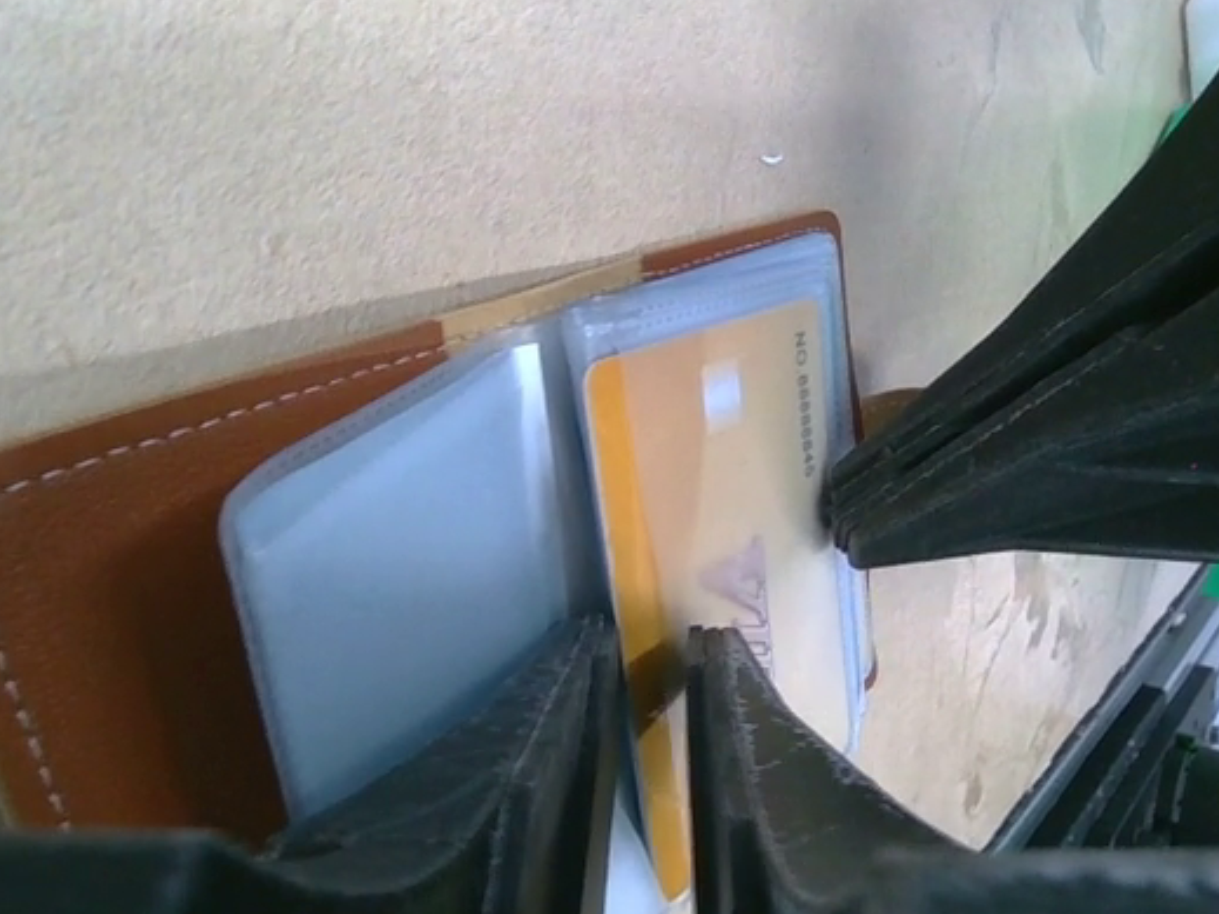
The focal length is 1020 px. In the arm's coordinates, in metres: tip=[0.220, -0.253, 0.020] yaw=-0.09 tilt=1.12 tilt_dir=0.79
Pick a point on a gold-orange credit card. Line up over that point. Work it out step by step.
Gold-orange credit card: pixel (708, 405)
Where the gripper would land: (653, 642)
Gap right in the picture ≈ 0.010 m
Gap up in the picture ≈ 0.035 m
Picture right, in the arm's axes = (cos(yaw), sin(yaw)) = (cos(-0.09), sin(-0.09)) = (0.996, -0.090)
Picture up, in the arm's axes = (-sin(yaw), cos(yaw)) = (0.090, 0.996)
Move = gap right × picture right + gap up × picture up = 0.010 × (0.996, -0.090) + 0.035 × (0.090, 0.996) = (0.013, 0.034) m
Goal = tip + move = (0.220, -0.253) + (0.013, 0.034) = (0.233, -0.219) m
Distance to move = √(0.013² + 0.034²) = 0.036 m
Lined up before the move (within 0.02 m)? 0.036 ≥ 0.02, so no
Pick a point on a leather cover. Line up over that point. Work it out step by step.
Leather cover: pixel (64, 527)
Where the gripper would land: (653, 642)
Gap right in the picture ≈ -0.073 m
Gap up in the picture ≈ 0.023 m
Picture right, in the arm's axes = (cos(yaw), sin(yaw)) = (cos(-0.09), sin(-0.09)) = (0.996, -0.090)
Picture up, in the arm's axes = (-sin(yaw), cos(yaw)) = (0.090, 0.996)
Move = gap right × picture right + gap up × picture up = -0.073 × (0.996, -0.090) + 0.023 × (0.090, 0.996) = (-0.071, 0.029) m
Goal = tip + move = (0.220, -0.253) + (-0.071, 0.029) = (0.149, -0.224) m
Distance to move = √((-0.071)² + 0.029²) = 0.077 m
Lined up before the move (within 0.02 m)? 0.077 ≥ 0.02, so no
